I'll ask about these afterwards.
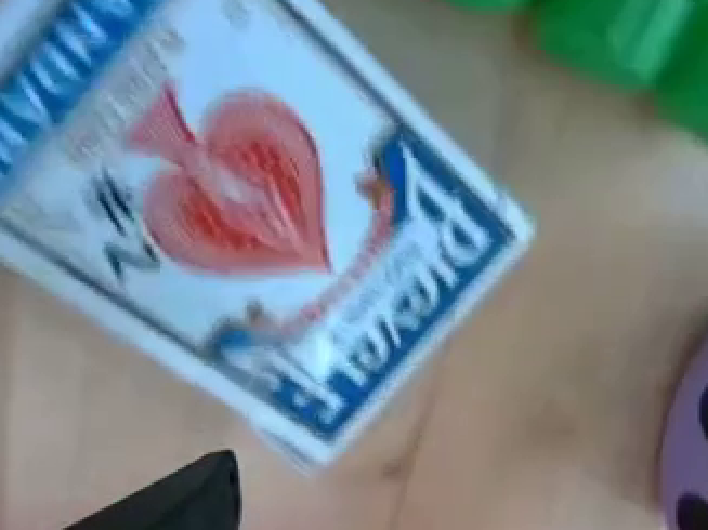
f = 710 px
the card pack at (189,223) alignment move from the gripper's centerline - 5.2 centimeters to the left / 3.7 centimeters up
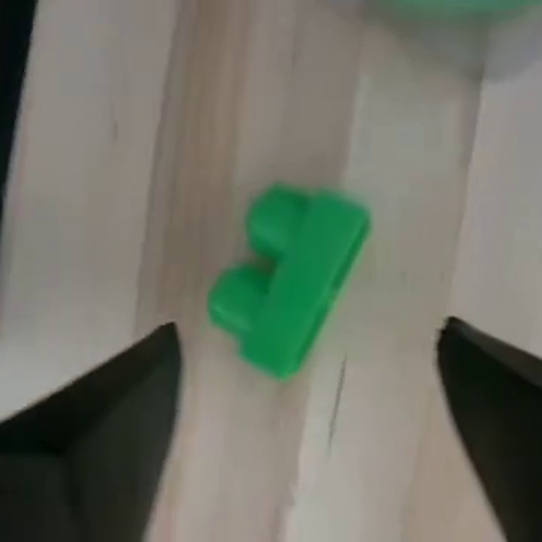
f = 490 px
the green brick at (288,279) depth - 17.1 centimeters
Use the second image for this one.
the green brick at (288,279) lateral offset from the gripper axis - 0.6 centimeters to the left
